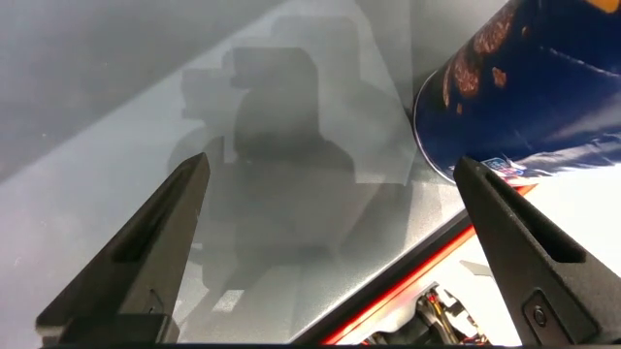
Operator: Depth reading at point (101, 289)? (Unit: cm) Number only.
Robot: 7.1
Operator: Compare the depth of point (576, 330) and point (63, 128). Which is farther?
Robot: point (63, 128)
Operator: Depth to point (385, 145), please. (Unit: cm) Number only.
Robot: 15.7
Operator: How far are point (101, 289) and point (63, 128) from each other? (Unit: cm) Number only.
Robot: 12.3
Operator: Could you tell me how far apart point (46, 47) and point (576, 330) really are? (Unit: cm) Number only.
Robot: 23.5
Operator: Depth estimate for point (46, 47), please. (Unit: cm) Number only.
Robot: 16.1
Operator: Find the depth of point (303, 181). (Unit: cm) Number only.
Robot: 15.4
